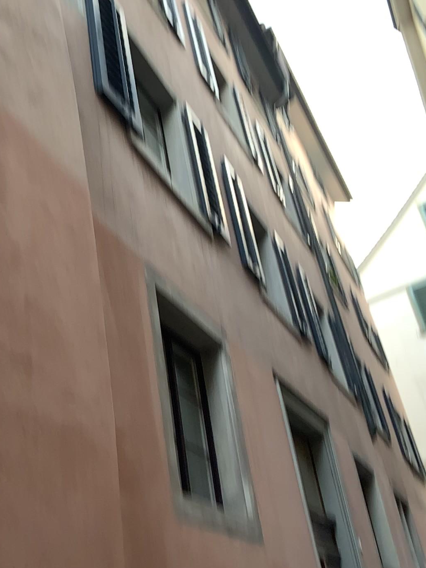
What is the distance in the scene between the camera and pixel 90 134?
3762mm

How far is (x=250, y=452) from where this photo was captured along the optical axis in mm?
4708

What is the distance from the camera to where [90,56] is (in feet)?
13.9

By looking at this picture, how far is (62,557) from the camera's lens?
6.82 feet

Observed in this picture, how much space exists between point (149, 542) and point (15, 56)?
2303mm

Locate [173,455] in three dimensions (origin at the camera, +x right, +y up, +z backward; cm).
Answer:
(-22, -96, -372)

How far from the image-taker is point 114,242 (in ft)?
11.9

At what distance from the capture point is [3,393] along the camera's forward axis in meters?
2.07

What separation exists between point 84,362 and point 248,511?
7.11 ft

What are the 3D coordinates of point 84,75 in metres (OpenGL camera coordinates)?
(-0.78, 1.27, -3.97)

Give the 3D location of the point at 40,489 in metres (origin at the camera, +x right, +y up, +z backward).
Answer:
(-0.54, -0.65, -2.08)

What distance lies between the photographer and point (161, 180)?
190 inches

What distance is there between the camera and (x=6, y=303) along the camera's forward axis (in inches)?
88.7

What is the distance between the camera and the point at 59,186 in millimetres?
3009
